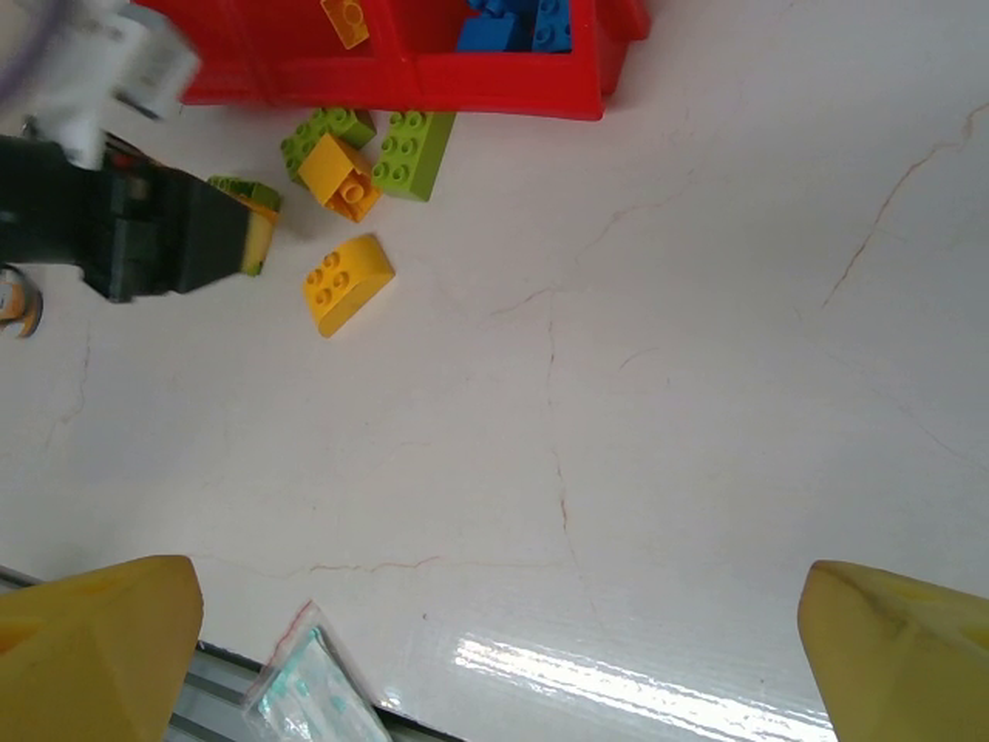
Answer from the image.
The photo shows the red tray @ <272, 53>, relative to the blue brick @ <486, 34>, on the left.
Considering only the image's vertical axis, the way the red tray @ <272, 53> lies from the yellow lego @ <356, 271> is up.
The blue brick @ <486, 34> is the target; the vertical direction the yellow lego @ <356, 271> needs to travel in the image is up.
